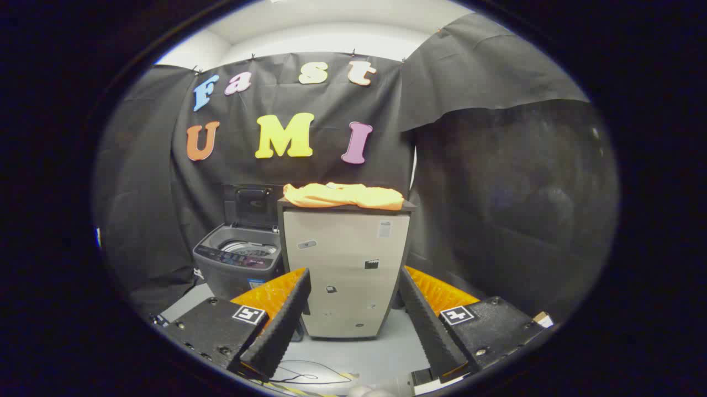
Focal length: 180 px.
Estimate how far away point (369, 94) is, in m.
0.964
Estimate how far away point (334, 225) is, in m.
0.475
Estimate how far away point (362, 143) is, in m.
1.030
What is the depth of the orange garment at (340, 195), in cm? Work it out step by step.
Physical size ≈ 34.3 cm
Opposite edges: (283, 194), (404, 198)
Apparent size = √((404 − 283)² + (198 − 194)²) = 121 px
Depth = focal length × physical size ÷ apparent size = 180 × 34.3 ÷ 121 = 51.0 cm
